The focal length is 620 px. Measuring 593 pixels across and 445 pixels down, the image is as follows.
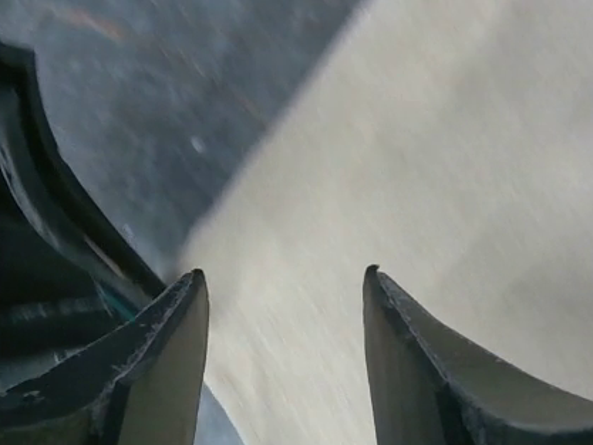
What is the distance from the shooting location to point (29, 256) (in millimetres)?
206

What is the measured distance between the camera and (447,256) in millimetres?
200

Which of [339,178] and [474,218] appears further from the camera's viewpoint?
[339,178]

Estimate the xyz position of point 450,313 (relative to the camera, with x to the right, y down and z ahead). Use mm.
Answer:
(50, 29, 200)

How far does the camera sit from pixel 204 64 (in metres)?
0.270

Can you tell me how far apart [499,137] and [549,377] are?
0.073 metres

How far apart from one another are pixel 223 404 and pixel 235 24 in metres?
0.163

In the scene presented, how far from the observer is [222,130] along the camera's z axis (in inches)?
10.39

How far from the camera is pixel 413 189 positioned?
0.679ft

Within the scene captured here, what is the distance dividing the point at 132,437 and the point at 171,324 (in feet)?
0.089

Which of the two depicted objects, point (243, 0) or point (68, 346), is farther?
point (243, 0)

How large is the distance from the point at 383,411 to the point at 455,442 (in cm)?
5.4

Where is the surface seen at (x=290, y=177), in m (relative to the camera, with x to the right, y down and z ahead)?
(-0.002, -0.018, 0.239)

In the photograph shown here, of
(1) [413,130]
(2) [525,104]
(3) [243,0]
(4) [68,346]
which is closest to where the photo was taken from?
(2) [525,104]

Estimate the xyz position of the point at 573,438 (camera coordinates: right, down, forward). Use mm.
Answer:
(20, 15, 44)

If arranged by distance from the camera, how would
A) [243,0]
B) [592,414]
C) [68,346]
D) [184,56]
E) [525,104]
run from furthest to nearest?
[184,56] > [243,0] > [68,346] > [525,104] > [592,414]

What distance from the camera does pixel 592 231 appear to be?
173 mm

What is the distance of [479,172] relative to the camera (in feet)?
0.631

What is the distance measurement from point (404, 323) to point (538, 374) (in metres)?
0.097

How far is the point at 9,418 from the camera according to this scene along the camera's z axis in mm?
63

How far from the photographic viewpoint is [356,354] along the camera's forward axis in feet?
0.734

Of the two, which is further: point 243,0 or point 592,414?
point 243,0

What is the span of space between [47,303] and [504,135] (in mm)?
164
